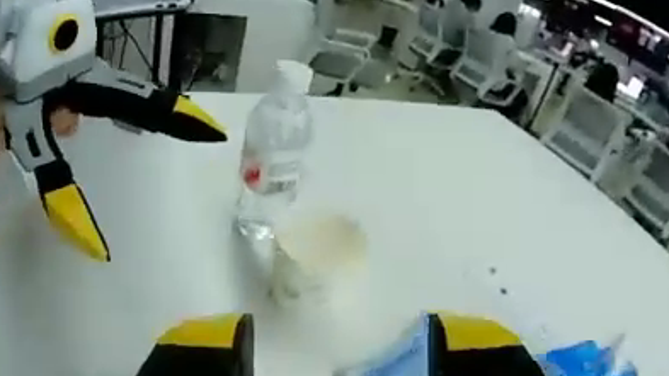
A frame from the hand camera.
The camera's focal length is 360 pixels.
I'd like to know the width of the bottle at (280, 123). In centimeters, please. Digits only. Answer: 5.2
